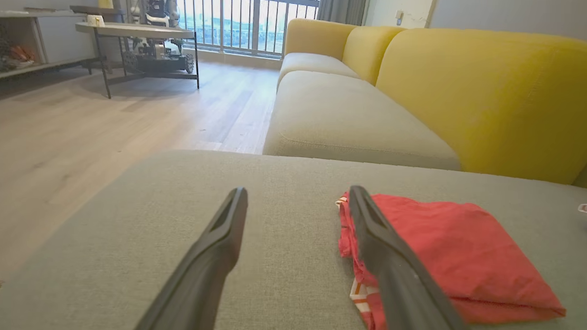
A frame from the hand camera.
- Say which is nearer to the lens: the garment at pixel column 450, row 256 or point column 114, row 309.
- point column 114, row 309
